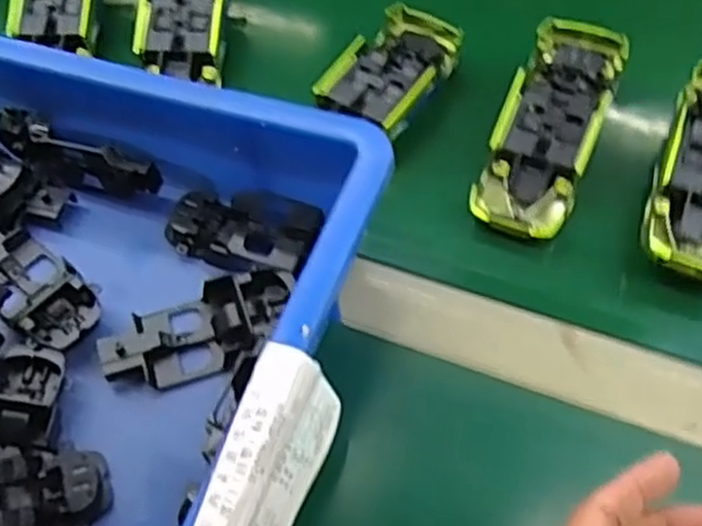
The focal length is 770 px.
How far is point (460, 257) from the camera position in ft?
1.465

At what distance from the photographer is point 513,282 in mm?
444

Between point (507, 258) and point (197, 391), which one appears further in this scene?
point (507, 258)

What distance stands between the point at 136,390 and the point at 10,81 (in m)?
0.185

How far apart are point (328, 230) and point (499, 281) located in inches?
5.51

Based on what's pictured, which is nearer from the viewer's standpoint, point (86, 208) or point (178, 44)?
point (86, 208)

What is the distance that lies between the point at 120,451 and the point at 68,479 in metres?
0.030

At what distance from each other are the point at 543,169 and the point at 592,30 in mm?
92

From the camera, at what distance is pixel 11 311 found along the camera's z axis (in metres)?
0.400

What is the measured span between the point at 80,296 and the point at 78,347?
2.7cm

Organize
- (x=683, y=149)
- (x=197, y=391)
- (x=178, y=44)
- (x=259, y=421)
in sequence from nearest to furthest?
1. (x=259, y=421)
2. (x=197, y=391)
3. (x=683, y=149)
4. (x=178, y=44)

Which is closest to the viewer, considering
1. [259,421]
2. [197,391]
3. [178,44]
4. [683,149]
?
[259,421]

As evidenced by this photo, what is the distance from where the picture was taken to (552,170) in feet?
1.430

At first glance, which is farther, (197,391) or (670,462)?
(197,391)

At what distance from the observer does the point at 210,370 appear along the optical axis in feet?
1.279

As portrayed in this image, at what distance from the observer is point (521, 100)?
0.455 meters

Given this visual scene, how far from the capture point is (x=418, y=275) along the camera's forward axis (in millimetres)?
434

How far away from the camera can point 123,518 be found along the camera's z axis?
0.352 m

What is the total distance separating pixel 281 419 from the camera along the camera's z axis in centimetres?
30.3

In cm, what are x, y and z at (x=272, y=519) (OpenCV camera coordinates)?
(-3.3, 10.7, 31.6)

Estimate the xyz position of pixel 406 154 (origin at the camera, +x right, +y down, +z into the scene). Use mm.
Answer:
(35, -66, 486)

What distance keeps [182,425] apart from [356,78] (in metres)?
0.231

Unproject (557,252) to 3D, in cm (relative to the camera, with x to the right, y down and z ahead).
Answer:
(12.2, -0.5, 45.3)
